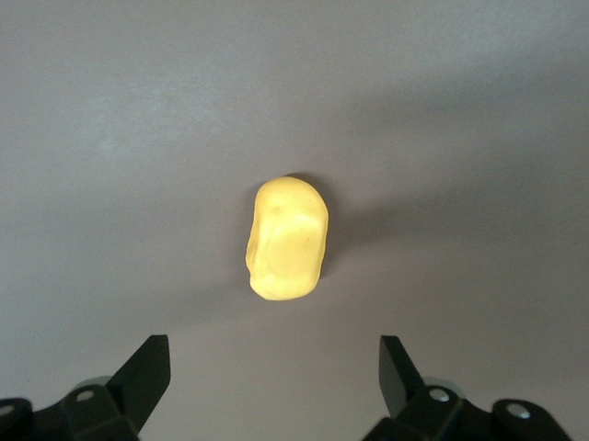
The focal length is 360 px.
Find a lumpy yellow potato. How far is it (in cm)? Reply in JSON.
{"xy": [285, 253], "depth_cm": 26.8}
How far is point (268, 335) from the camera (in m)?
0.336
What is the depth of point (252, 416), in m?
0.369
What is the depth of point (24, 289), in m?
0.337
